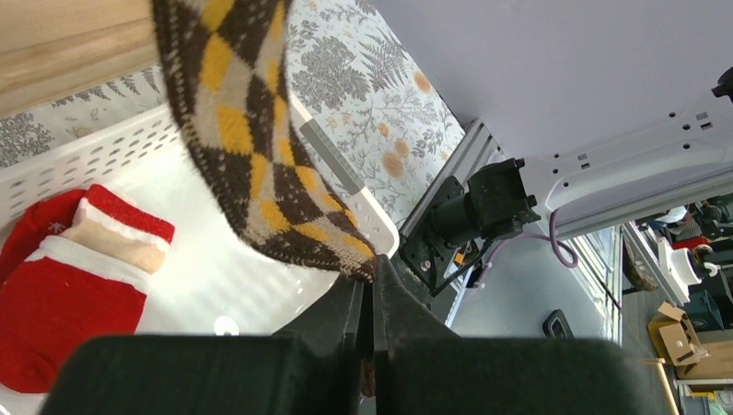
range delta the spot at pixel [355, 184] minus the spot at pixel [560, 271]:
-40 centimetres.
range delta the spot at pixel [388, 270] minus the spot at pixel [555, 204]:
-32 centimetres.
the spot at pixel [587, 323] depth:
77 centimetres.
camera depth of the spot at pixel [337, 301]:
9 centimetres.
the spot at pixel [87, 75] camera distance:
31 centimetres.
